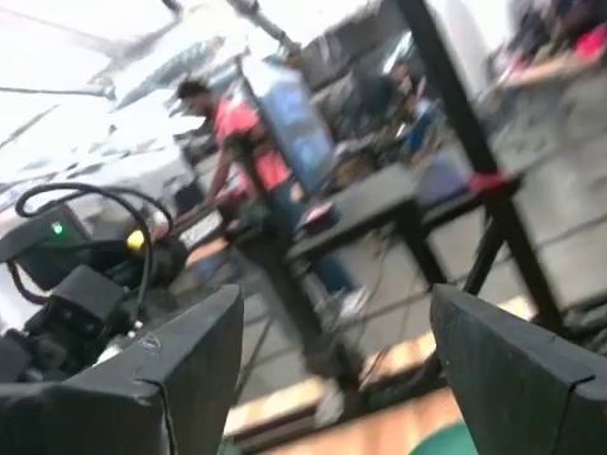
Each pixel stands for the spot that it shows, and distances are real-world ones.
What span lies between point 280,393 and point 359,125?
340.2cm

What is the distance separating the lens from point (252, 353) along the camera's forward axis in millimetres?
3227

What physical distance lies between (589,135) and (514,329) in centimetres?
462.3

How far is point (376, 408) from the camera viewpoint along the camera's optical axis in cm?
74.2

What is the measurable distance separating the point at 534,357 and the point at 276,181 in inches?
48.44

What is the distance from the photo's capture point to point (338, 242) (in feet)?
3.998

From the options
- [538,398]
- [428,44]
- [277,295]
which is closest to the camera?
[538,398]

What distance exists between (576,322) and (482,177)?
0.294 m

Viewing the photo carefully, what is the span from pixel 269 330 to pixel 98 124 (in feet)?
10.990

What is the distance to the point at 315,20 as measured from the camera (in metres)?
4.604

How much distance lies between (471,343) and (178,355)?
0.059 meters

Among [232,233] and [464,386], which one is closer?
[464,386]

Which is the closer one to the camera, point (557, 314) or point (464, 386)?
point (464, 386)

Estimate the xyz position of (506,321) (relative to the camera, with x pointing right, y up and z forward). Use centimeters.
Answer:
(4.0, -1.9, 8.0)

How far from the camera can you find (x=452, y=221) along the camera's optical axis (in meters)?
1.204

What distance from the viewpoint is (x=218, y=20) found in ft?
14.722

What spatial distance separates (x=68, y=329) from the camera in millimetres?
317

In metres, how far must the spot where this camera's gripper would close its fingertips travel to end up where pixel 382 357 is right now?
0.822

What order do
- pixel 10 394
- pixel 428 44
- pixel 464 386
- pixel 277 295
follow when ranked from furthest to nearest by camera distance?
pixel 277 295, pixel 428 44, pixel 464 386, pixel 10 394

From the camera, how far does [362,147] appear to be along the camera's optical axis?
12.312ft

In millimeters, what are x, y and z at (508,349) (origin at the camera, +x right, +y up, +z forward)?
(37, -22, 72)

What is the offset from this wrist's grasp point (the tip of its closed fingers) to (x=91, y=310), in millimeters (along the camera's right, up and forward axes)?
(-170, -42, 197)

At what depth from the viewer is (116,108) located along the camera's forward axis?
486.3 centimetres

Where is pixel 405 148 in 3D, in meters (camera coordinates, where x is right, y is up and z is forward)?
(0.963, 0.746, 3.873)

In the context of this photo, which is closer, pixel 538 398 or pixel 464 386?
pixel 538 398

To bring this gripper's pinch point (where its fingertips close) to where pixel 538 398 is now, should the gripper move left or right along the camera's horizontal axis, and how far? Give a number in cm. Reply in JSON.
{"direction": "right", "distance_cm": 2.7}

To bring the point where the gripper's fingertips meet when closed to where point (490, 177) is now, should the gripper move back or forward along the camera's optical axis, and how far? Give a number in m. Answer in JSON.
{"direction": "forward", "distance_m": 0.477}
